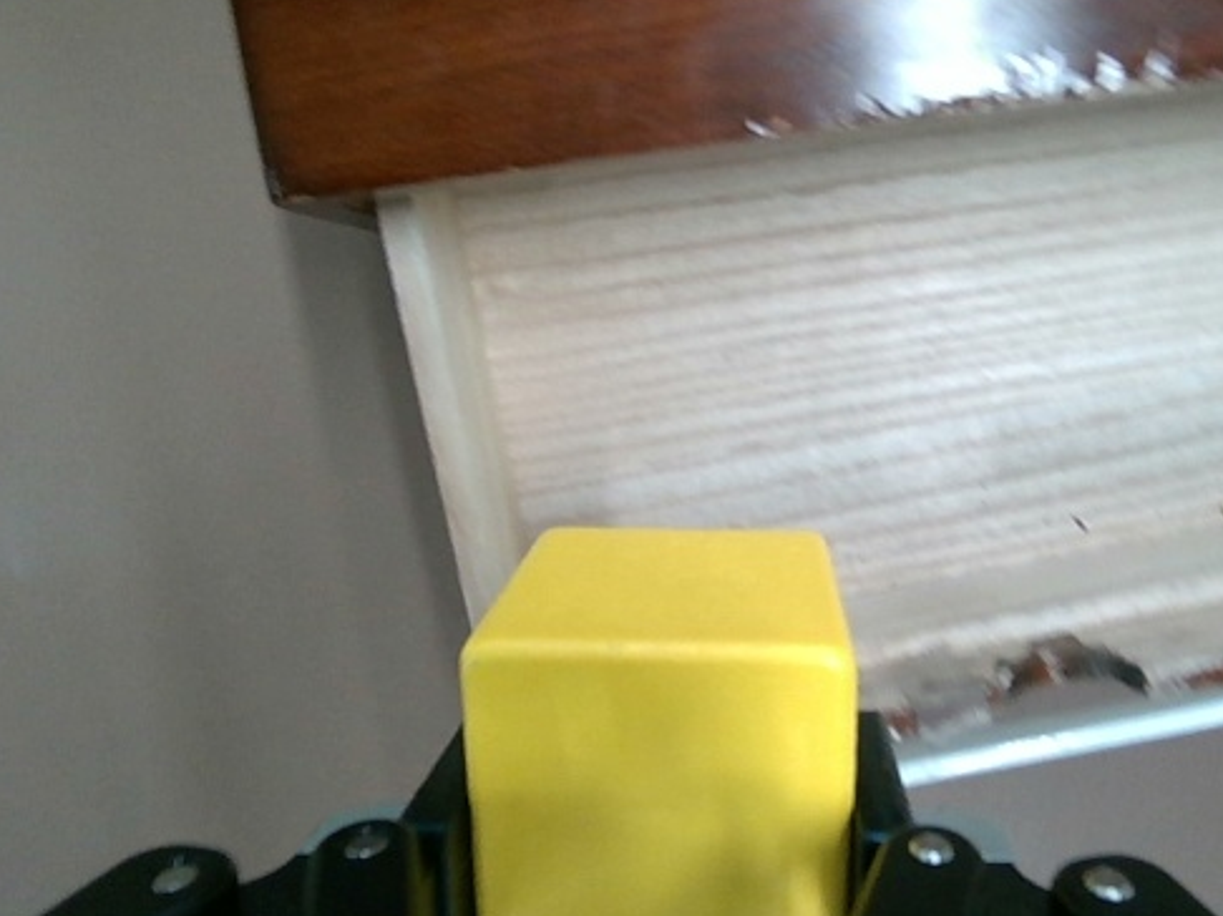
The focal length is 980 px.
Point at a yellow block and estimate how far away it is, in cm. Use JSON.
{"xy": [658, 680], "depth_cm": 11.8}
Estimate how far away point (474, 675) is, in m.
0.119
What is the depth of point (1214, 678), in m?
0.267
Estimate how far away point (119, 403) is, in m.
0.386
